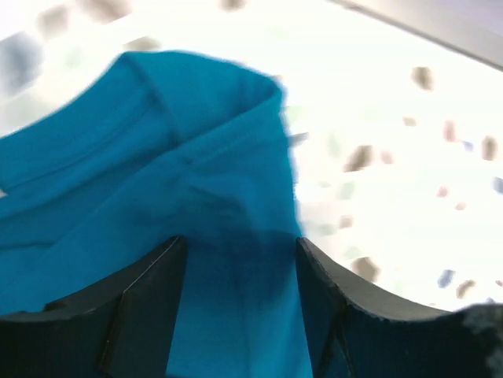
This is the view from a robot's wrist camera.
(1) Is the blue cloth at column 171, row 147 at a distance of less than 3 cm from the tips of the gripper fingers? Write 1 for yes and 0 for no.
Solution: 0
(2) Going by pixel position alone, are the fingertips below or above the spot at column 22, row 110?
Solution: below
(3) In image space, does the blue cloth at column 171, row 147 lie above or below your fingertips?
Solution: above
